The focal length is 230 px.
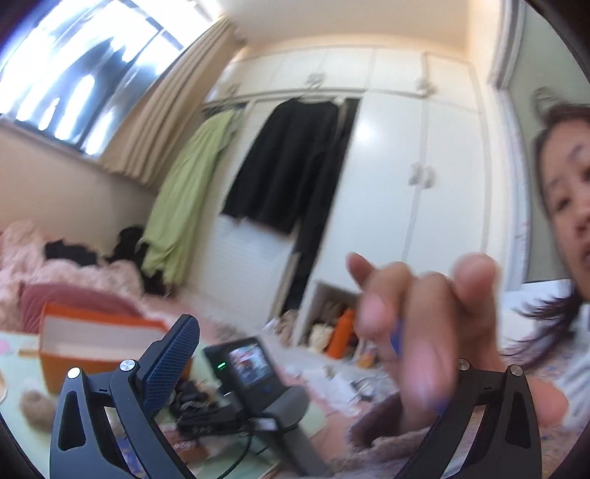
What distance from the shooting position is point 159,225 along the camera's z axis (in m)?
1.139

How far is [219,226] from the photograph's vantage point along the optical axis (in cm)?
119.6

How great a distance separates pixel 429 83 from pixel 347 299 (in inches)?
47.52

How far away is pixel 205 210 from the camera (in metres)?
1.252

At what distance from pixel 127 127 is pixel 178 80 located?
0.437 m

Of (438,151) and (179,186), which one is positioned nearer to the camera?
(438,151)

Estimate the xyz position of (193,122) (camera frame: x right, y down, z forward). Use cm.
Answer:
(-72.7, -89.9, 134.3)

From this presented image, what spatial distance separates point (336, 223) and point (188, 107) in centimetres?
130.9

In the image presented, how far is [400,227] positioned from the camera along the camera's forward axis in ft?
2.692

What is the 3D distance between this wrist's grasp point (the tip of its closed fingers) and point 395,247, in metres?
0.793

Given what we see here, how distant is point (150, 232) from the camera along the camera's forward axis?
1132mm

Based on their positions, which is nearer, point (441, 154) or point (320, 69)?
point (441, 154)

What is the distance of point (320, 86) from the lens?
104.0cm

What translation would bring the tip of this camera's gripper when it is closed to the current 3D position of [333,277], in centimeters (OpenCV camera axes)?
(16.1, 8.7, 78.0)

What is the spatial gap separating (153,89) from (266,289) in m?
1.437

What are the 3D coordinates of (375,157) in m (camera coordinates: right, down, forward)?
(0.352, -0.392, 0.894)

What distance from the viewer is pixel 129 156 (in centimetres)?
100.9

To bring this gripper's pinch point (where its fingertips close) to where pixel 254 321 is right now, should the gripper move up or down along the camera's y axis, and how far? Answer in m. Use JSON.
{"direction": "down", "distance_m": 0.321}

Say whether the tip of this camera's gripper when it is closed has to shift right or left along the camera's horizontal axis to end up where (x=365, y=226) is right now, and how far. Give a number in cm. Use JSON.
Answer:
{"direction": "right", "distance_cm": 28.7}

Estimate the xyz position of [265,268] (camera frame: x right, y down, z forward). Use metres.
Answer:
(-0.136, 0.096, 1.062)

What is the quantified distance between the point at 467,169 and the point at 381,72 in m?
0.716

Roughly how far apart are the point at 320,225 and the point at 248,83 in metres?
1.155

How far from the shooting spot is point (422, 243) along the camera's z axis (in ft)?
2.534

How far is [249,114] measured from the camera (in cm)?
123.1
